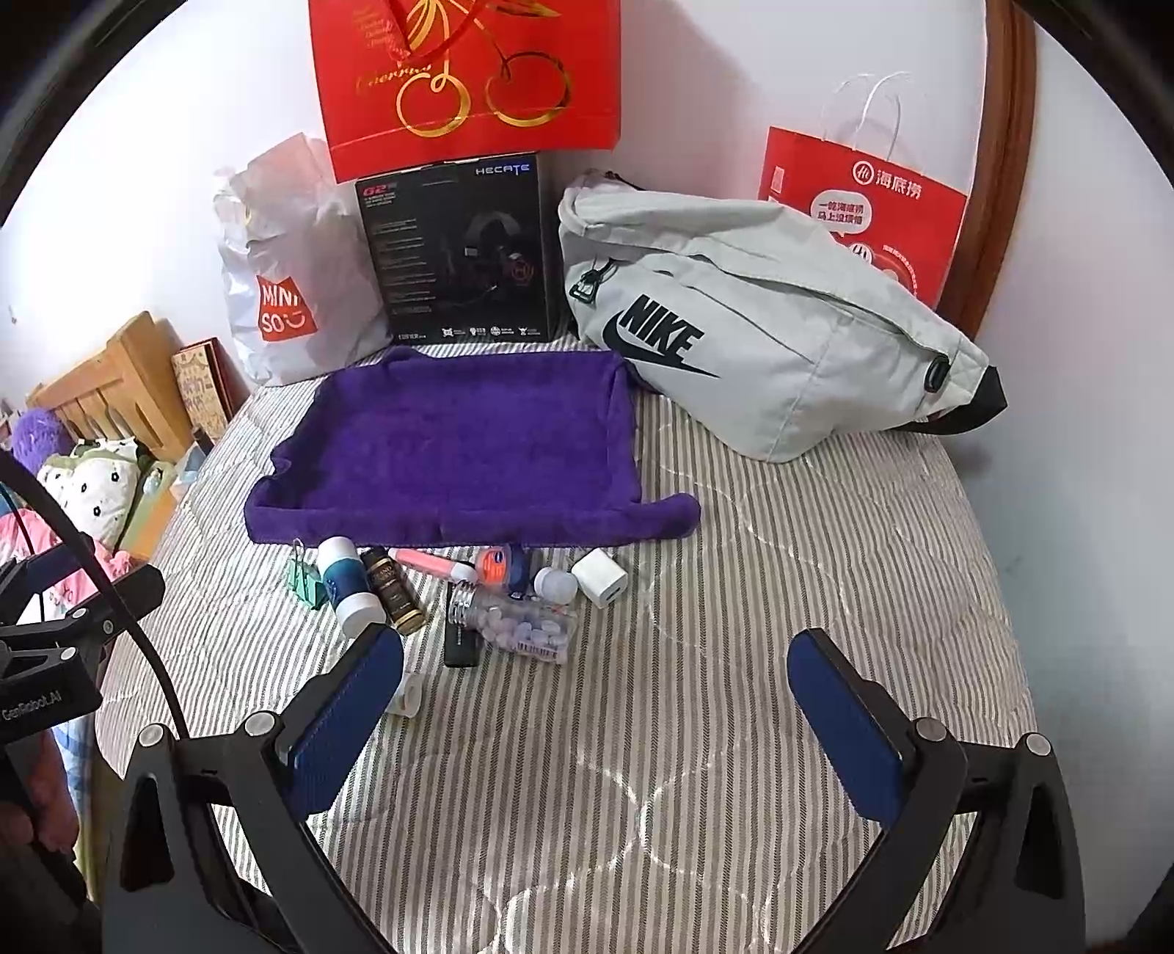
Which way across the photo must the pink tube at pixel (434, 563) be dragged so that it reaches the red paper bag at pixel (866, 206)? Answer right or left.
right
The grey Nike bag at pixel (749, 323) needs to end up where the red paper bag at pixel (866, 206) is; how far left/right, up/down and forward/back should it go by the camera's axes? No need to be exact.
right 0.16 m, up 0.16 m, forward 0.01 m
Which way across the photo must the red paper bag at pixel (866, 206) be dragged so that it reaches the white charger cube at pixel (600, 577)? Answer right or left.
left
